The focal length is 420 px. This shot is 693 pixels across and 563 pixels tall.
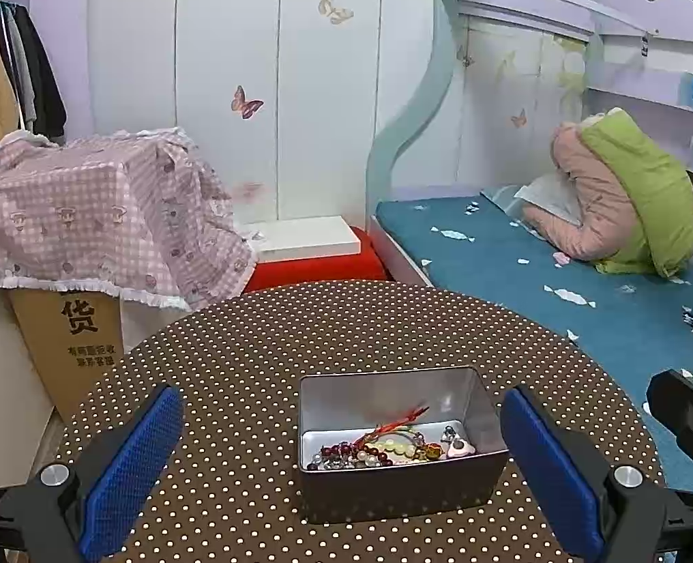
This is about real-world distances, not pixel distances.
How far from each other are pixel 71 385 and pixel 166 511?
1.054 metres

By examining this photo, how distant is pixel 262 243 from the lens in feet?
4.935

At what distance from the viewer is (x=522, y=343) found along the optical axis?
1.512 ft

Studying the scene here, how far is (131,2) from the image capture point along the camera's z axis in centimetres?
114.7

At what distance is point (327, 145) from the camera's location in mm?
1622

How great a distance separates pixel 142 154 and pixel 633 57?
6.717 feet

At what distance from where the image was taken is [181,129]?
4.458ft

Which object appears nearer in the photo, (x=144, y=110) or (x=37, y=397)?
(x=37, y=397)

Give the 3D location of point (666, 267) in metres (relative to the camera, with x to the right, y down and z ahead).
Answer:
(1.113, -0.043, 1.144)

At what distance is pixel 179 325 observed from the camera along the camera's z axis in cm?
48.7

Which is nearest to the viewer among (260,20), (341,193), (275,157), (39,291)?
(39,291)

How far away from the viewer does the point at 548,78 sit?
166.1 cm

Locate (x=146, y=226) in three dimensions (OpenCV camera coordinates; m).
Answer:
(-0.453, -0.124, 0.873)

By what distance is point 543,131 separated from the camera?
178.5 centimetres

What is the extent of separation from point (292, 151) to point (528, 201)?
3.144 feet

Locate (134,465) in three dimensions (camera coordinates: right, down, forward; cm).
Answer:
(-4.8, 4.3, 8.1)

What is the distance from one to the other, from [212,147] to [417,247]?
34.04 inches

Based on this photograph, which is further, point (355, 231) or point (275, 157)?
point (355, 231)

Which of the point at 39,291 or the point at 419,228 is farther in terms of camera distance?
the point at 419,228

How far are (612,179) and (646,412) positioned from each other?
842 mm

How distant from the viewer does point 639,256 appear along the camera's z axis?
1182 millimetres

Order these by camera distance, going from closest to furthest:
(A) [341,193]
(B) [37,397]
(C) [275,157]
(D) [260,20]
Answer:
(B) [37,397]
(D) [260,20]
(C) [275,157]
(A) [341,193]

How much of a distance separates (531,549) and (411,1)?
1761 mm
